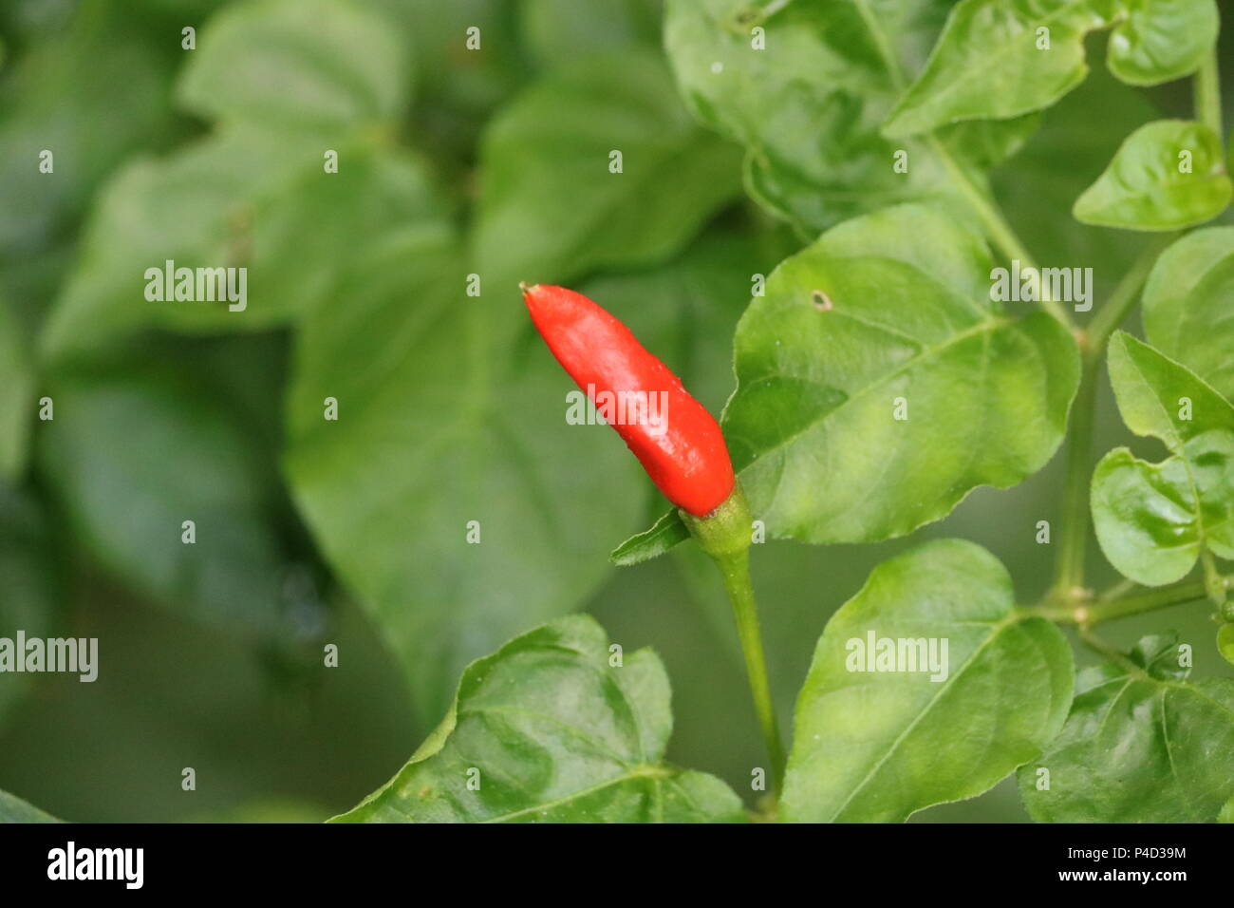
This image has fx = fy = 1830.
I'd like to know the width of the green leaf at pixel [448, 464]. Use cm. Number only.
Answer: 6.0
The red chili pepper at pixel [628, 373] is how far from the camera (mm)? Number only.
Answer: 180
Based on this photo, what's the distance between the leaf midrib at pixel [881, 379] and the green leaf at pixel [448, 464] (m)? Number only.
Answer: 0.087
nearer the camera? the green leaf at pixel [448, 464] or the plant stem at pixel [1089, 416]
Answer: plant stem
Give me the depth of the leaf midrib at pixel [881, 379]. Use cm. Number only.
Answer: 19.8
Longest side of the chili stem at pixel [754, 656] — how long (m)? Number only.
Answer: 0.026
